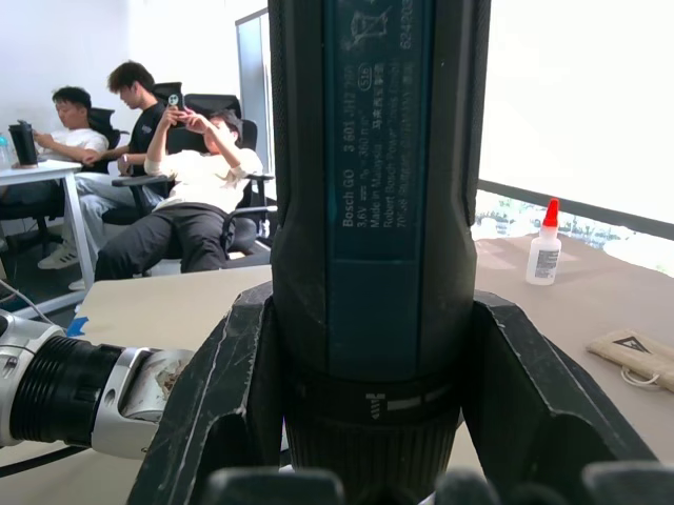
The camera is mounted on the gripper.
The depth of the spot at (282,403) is 0.08 meters.
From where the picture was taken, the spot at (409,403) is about 0.07 meters away.
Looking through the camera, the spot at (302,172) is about 0.06 meters away.
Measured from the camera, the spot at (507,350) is 0.06 meters away.
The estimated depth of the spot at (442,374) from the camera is 0.07 meters.
